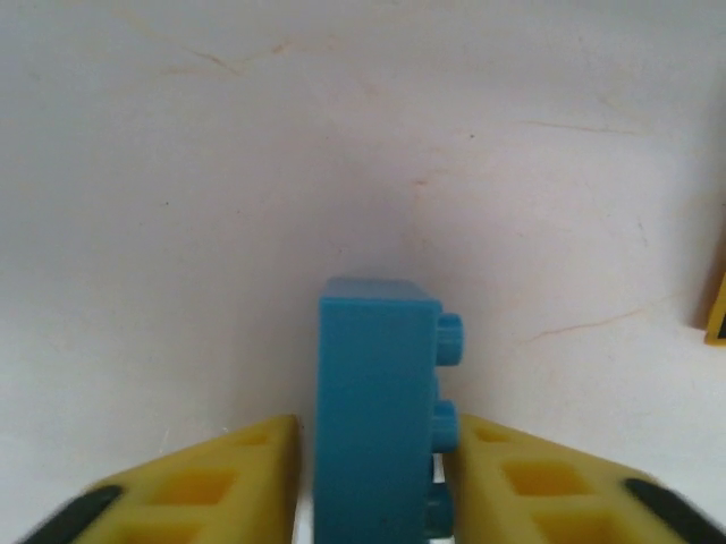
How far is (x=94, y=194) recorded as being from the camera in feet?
0.32

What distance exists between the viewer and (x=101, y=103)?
0.315ft

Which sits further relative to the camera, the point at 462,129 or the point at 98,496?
the point at 462,129

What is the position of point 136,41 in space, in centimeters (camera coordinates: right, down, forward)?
(-4.9, -5.0, 9.5)

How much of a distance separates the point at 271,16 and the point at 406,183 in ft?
0.15

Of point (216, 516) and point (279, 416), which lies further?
point (279, 416)

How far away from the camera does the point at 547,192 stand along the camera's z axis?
10.2 cm

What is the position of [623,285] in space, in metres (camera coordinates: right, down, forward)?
(0.061, 0.003, 0.104)

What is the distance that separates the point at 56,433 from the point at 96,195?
0.182 ft

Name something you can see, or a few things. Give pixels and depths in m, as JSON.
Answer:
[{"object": "pale counter", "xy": [340, 136], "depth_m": 0.099}, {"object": "light blue brick", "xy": [374, 385], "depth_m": 0.071}]

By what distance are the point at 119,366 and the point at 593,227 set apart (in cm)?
11.3

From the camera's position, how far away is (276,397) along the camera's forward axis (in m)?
0.10

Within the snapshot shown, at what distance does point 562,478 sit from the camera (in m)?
0.07

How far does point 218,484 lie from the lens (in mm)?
72

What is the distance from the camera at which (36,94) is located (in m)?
0.10

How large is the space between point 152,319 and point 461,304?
70mm

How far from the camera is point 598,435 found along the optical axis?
10.7 centimetres
